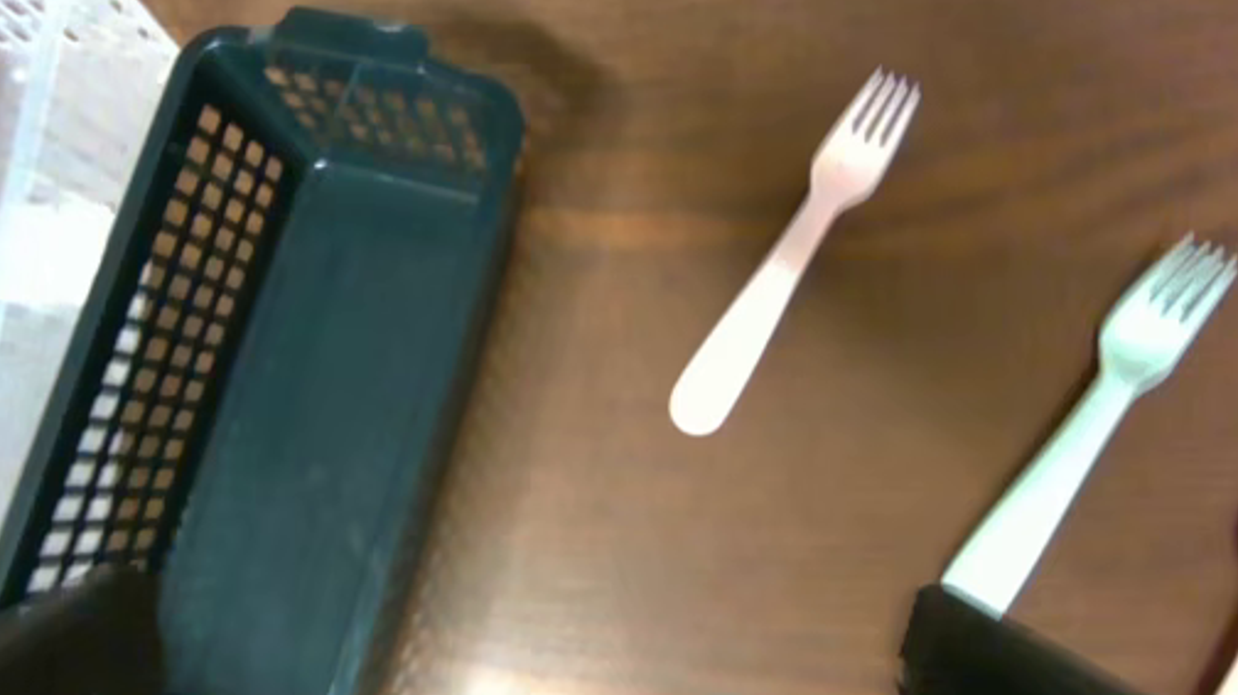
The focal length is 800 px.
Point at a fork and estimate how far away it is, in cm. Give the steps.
Location: (860, 143)
Endpoints: (686, 433), (902, 76)
Apparent size = √((902 - 686)² + (433 - 76)²) = 417 px
Real size ≈ 16.9 cm
Distance from the camera = focal length · real size / apparent size = 800 · 16.9 / 417 = 32.4 cm
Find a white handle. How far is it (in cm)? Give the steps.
Location: (713, 381)
Endpoints: (683, 431), (819, 203)
Apparent size = √((819 - 683)² + (431 - 203)²) = 265 px
Real size ≈ 10.5 cm
Distance from the camera = focal length · real size / apparent size = 800 · 10.5 / 265 = 31.7 cm
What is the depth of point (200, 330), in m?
0.320
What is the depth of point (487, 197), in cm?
26.2
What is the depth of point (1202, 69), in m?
0.303
